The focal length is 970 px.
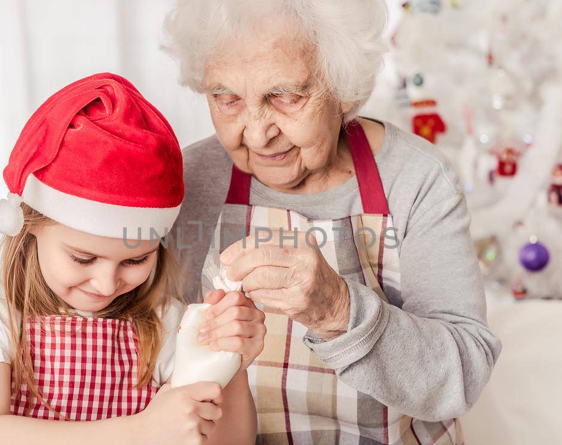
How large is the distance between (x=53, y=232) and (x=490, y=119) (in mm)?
2270

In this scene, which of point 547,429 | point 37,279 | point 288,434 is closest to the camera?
point 37,279

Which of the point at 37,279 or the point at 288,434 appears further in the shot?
the point at 288,434

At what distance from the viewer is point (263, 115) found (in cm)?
164

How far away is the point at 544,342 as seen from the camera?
7.44ft

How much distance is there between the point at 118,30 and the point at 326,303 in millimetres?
2446

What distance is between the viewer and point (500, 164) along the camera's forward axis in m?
3.37

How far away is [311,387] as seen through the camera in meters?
1.83

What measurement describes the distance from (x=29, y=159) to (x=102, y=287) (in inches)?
8.7

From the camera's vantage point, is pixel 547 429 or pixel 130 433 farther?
pixel 547 429

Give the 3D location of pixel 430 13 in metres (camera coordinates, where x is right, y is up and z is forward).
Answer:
(0.52, 0.73, 3.41)

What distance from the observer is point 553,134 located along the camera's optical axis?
3.28 m

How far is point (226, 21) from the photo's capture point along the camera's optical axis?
5.31 ft

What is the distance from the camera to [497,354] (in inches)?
64.7

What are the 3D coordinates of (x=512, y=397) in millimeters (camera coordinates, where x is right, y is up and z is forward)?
(535, -405, 2248)

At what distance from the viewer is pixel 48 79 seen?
3514 mm

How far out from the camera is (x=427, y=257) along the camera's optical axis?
1738 millimetres

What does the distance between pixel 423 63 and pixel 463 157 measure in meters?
0.37

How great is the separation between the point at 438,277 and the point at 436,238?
3.0 inches

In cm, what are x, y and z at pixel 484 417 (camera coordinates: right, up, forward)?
(47, -45, 224)

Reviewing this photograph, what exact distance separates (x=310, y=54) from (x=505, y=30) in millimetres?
1935

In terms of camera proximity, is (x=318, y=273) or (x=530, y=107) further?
(x=530, y=107)

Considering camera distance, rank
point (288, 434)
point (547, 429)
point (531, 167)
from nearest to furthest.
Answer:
point (288, 434), point (547, 429), point (531, 167)
